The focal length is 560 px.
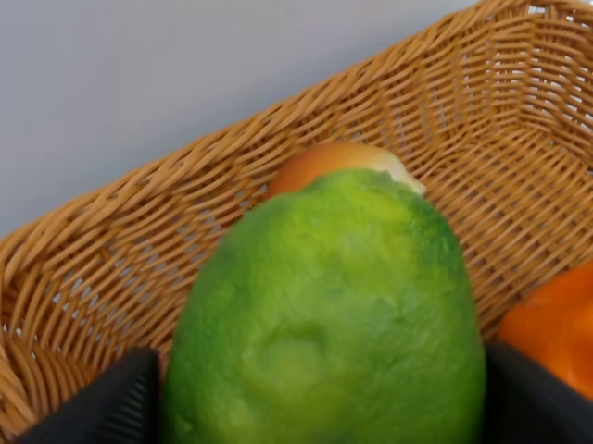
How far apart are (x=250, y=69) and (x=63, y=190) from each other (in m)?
0.11

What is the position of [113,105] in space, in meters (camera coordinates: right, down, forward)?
(-0.086, -0.053, 0.269)

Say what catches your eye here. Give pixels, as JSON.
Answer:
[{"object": "orange", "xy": [552, 324]}, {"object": "green fruit", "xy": [324, 314]}, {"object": "red-yellow fruit", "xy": [338, 163]}]

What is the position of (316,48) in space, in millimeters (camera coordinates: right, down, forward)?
(12, -92, 308)

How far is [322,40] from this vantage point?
1.008ft

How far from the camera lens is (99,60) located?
0.26 metres

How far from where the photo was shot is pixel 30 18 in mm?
240

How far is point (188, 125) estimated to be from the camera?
0.29 meters

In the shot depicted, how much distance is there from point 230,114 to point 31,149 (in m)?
0.10

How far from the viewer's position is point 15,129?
0.835ft

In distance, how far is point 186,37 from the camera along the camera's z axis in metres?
0.27

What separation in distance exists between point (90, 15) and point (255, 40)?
0.260ft

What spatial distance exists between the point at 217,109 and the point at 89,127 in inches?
2.55

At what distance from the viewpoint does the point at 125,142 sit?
0.926ft

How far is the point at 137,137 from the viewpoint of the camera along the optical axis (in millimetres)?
284
